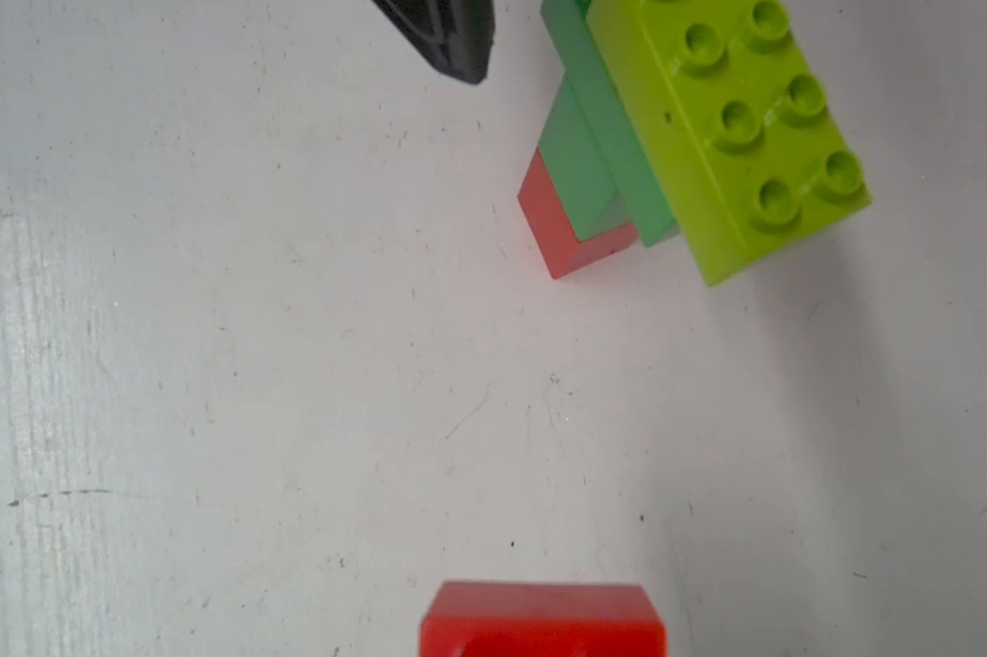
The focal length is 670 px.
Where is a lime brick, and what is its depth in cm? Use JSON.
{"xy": [723, 96], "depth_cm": 13.4}
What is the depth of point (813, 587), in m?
0.243
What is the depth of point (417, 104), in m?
0.244
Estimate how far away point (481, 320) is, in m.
0.235
